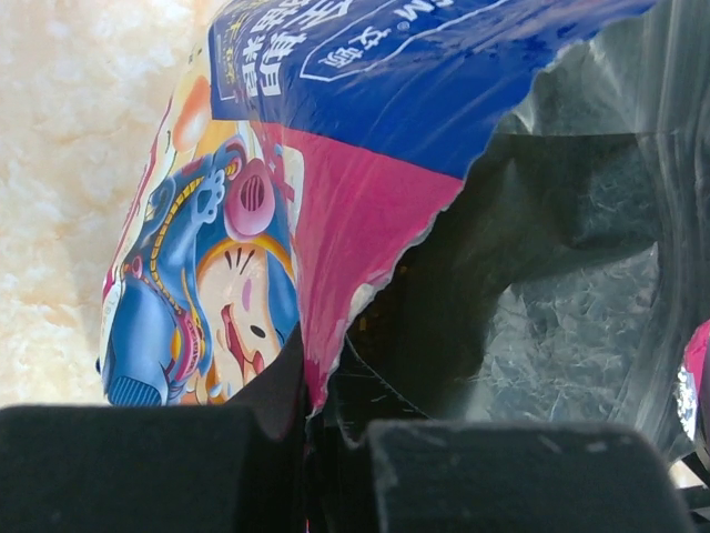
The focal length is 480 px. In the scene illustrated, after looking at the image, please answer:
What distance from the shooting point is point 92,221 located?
0.38 meters

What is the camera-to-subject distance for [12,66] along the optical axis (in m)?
0.35

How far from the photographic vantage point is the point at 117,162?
1.228 ft

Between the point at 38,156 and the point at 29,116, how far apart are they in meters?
0.03

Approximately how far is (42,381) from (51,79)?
0.813 feet

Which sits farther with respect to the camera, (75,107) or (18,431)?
(75,107)

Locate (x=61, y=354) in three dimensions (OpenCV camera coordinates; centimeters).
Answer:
(-24.7, 7.4, 38.4)

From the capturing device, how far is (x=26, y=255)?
371 mm

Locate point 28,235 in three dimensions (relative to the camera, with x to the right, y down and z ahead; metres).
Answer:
(-0.267, -0.025, 0.369)

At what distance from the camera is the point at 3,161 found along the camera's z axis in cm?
36.1

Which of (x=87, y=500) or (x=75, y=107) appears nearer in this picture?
(x=87, y=500)

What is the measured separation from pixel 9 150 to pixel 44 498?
431 mm

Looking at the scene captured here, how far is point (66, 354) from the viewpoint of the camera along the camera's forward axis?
38.4cm

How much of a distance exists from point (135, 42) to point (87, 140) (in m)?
0.09

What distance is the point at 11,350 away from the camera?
0.38m

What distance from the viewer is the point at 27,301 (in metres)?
0.38
